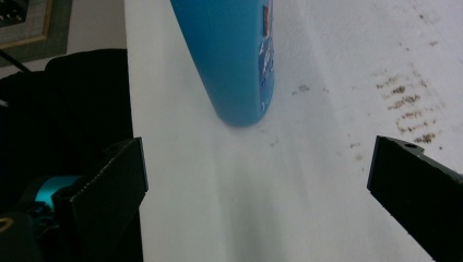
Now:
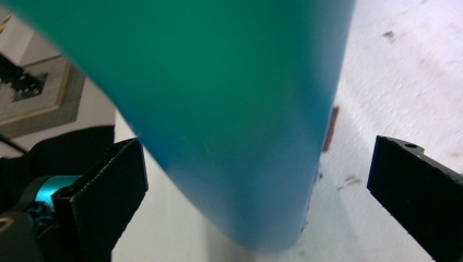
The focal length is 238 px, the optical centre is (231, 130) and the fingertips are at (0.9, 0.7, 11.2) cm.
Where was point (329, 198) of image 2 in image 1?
[285, 98]
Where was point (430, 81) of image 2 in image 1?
[376, 21]
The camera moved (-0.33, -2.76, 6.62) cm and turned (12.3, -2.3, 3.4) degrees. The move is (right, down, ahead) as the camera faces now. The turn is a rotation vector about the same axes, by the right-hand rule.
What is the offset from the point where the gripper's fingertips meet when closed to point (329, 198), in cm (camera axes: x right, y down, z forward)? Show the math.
Same point in image 1: (285, 98)
Lens distortion: small
Corrected for the turn = (285, 98) rotated by (-12.3, 2.3, -3.4) degrees = (294, 146)
Disparity in y = 146 - 198 = -52 px
Pixels from centre = 146 - 130 = 16 px
Depth = (focal length · move down - pixels from centre · move ahead) / disparity = (238 · (-2.76) - 16 · 6.62) / (-52) = (-656.88 - 105.92) / (-52) = -762.8 / (-52) = 14.7 cm
Right of the camera = (x - centre x) · depth / focal length = (329 - 231) · 14.7 / 238 = 6.1 cm
Down from the camera = (y - centre y) · depth / focal length = (198 - 130) · 14.7 / 238 = 4.2 cm
From the fingertips = (right, down, depth) - fingertips = (6.1, 4.2, 14.7) - (0.9, 0.7, 11.2) = (5.2, 3.5, 3.5) cm
Would closing now pinch that exact spot? no
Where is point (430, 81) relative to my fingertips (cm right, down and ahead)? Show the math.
Same point in image 1: (376, 21)
Lens distortion: small
Corrected for the turn = (376, 21) rotated by (-12.3, 2.3, -3.4) degrees = (373, 68)
Disparity in x = 373 - 430 = -57 px
Pixels from centre = 373 - 231 = 142 px
Depth = (focal length · move right - pixels from centre · move ahead) / disparity = (238 · (-0.33) - 142 · 6.62) / (-57) = (-78.54 - 940.04) / (-57) = -1018.58 / (-57) = 17.9 cm
Right of the camera ≈ 15.2 cm
Down from the camera ≈ -3.7 cm
From the fingertips = (right, down, depth) - fingertips = (15.2, -3.7, 17.9) - (0.9, 0.7, 11.2) = (14.3, -4.4, 6.7) cm
Would closing now pinch that exact spot? no
